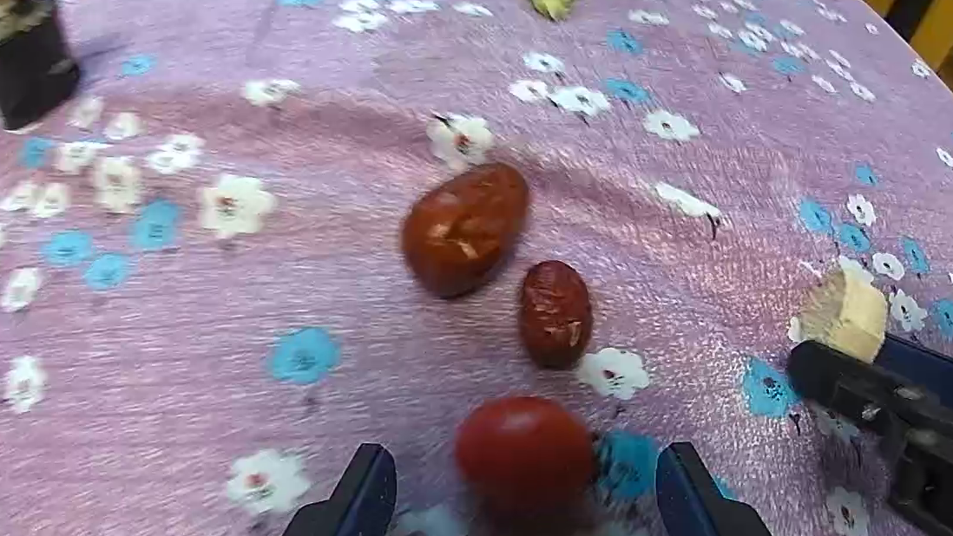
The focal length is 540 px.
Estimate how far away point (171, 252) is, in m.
0.154
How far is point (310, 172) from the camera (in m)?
0.173
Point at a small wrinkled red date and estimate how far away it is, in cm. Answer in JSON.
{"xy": [555, 315], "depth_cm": 14.6}
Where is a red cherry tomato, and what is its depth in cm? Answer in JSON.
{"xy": [522, 451], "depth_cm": 11.7}
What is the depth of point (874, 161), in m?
0.269
